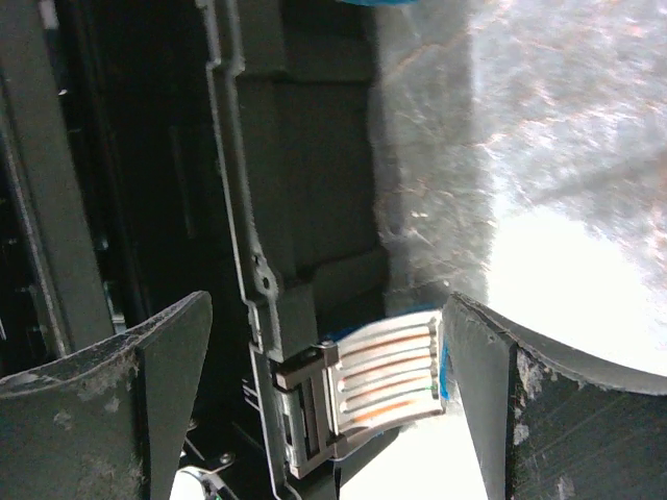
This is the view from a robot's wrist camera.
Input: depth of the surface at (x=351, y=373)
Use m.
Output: 0.210
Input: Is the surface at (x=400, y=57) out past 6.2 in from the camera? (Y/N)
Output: Y
